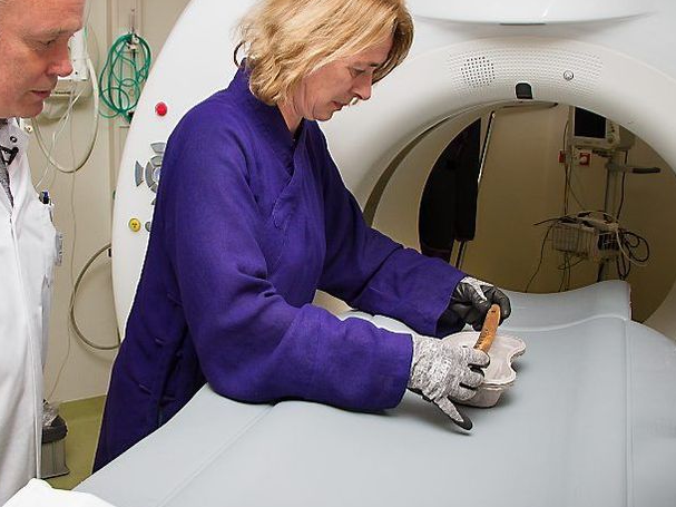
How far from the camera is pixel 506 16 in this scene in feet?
4.38

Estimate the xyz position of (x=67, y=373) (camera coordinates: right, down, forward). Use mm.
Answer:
(-953, 426, 2653)

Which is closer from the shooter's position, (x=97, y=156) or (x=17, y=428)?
(x=17, y=428)

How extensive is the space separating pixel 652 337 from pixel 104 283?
1849 mm

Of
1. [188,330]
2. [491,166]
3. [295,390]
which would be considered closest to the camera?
[295,390]

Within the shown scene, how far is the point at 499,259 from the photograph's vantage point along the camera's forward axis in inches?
127

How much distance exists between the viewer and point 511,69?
1.39 meters

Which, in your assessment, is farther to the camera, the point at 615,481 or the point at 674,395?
the point at 674,395

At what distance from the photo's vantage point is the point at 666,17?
1.27 m

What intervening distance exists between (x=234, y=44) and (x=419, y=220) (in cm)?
104

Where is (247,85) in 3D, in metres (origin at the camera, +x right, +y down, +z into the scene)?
(-0.14, -0.27, 1.20)

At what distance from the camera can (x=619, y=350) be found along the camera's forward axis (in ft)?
4.08

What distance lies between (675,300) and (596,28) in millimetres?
834

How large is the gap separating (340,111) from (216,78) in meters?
0.26

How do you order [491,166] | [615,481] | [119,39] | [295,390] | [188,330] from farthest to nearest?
[491,166] → [119,39] → [188,330] → [295,390] → [615,481]

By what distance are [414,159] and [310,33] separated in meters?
0.84

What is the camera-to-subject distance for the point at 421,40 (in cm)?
142

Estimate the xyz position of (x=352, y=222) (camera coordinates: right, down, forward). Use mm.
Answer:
(26, -60, 1491)

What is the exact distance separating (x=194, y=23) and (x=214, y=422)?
867 mm

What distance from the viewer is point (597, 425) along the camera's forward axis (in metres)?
0.99

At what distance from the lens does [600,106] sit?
1376 mm

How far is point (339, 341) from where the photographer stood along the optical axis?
1.02 metres

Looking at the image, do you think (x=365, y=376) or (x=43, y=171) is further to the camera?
(x=43, y=171)
